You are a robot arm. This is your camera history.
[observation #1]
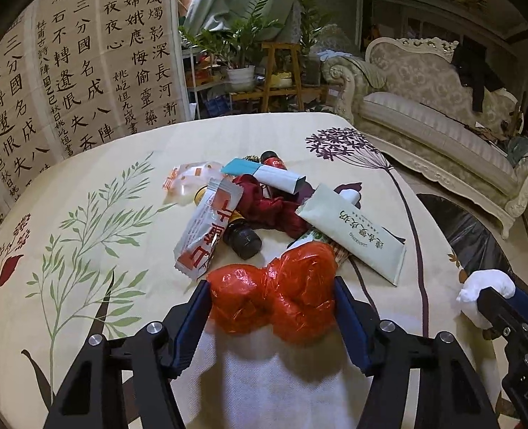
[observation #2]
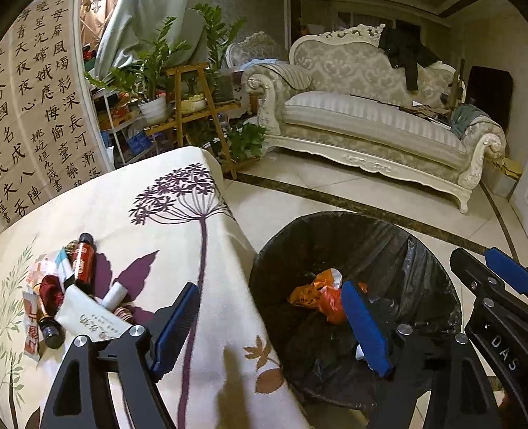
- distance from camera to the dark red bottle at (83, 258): 15.6 cm
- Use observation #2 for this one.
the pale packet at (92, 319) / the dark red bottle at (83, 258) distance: 8.5 cm
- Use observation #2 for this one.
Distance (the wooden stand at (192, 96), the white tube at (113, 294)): 116.1 cm
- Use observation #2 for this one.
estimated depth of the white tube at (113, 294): 13.1 cm
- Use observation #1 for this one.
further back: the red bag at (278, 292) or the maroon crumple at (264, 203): The maroon crumple
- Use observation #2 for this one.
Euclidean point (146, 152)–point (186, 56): 71.4 cm
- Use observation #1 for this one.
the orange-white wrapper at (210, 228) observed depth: 14.4 cm
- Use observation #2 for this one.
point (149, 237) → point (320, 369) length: 21.9 cm
